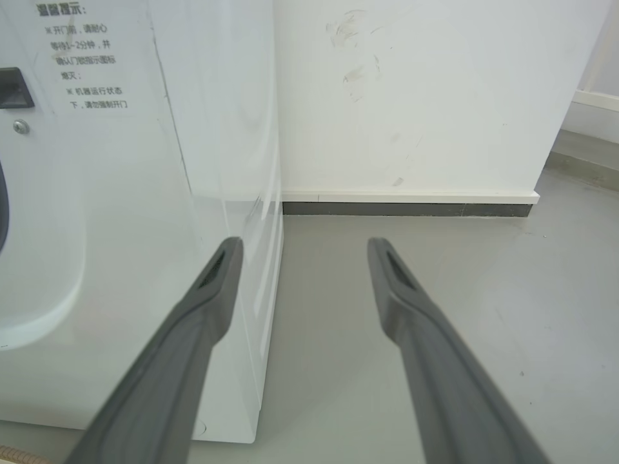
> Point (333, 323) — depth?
about 62.3 cm
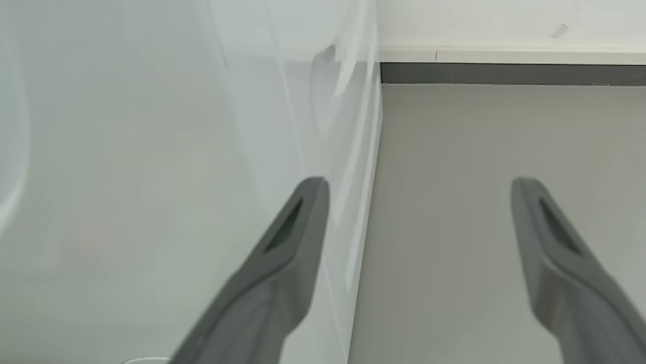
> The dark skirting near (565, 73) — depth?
about 75.9 cm
